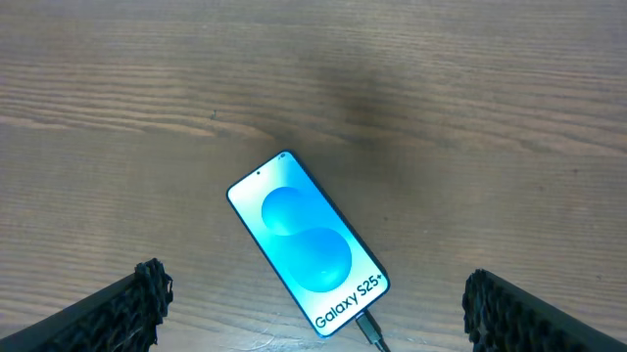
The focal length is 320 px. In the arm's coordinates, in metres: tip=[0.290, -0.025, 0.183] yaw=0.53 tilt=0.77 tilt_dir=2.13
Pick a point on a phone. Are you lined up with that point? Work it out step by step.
Phone: at (329, 270)
Spot straight below the gripper: (321, 283)
Error right in the picture ~ 0.007 m
Error up in the picture ~ 0.011 m
Picture right, in the arm's axes = (cos(yaw), sin(yaw)) = (cos(0.53), sin(0.53)) = (0.863, 0.506)
Picture up, in the arm's axes = (-sin(yaw), cos(yaw)) = (-0.506, 0.863)
Move = error right * picture right + error up * picture up = 0.007 * (0.863, 0.506) + 0.011 * (-0.506, 0.863) = (0.000, 0.013) m
Target = tip + move = (0.290, -0.025) + (0.000, 0.013) = (0.290, -0.012) m
Length of the move = sqrt(0.000**2 + 0.013**2) = 0.013 m
Lined up (within 0.02 m)? 0.013 < 0.02, so yes
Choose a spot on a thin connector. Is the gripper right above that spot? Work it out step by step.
Thin connector: at (364, 319)
Spot straight below the gripper: (321, 283)
Error right in the picture ~ 0.037 m
Error up in the picture ~ -0.028 m
Picture right, in the arm's axes = (cos(yaw), sin(yaw)) = (cos(0.53), sin(0.53)) = (0.863, 0.506)
Picture up, in the arm's axes = (-sin(yaw), cos(yaw)) = (-0.506, 0.863)
Move = error right * picture right + error up * picture up = 0.037 * (0.863, 0.506) + (-0.028) * (-0.506, 0.863) = (0.046, -0.005) m
Target = tip + move = (0.290, -0.025) + (0.046, -0.005) = (0.336, -0.030) m
Length of the move = sqrt(0.046**2 + (-0.005)**2) = 0.046 m
Lined up (within 0.02 m)? 0.046 >= 0.02, so no
